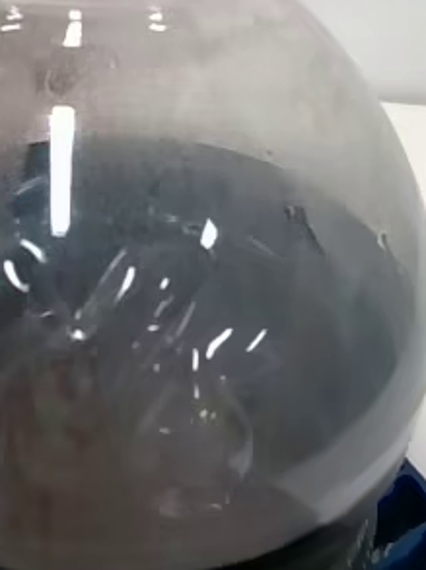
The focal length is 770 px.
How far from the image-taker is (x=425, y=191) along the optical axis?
30.7 cm

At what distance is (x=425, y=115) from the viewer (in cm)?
35.1

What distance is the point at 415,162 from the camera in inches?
12.67

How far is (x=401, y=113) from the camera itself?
0.35 metres
